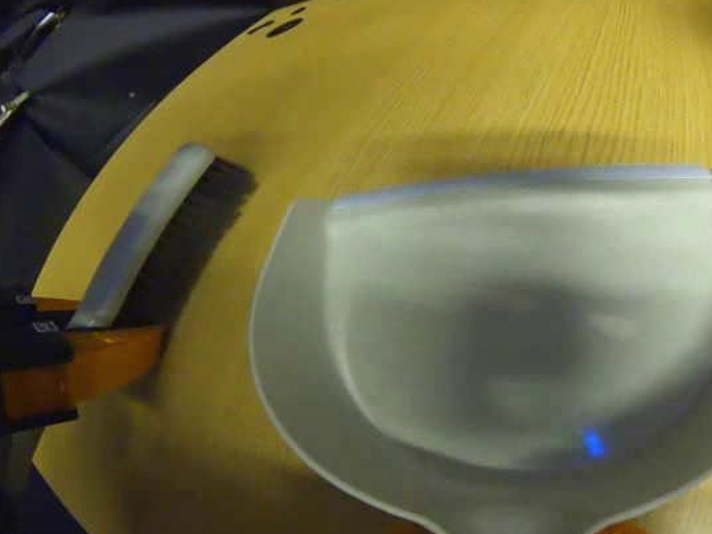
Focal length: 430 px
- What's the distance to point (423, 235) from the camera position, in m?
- 0.179 metres
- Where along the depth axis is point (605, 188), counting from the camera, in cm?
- 14.3 centimetres
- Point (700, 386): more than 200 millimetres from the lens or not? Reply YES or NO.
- NO
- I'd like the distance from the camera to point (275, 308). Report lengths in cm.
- 17.2 centimetres
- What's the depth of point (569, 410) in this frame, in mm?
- 126 millimetres
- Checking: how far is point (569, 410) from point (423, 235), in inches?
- 3.9 inches
